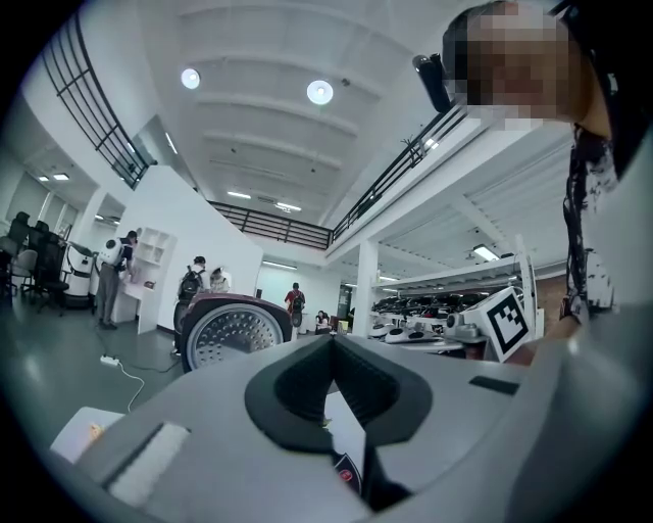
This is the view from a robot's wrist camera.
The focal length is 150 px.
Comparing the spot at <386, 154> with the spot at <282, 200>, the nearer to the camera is the spot at <386, 154>.
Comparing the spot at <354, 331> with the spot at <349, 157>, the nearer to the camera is the spot at <354, 331>.
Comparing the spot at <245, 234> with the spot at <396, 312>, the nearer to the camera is the spot at <396, 312>.
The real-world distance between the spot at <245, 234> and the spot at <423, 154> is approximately 4.91 m.
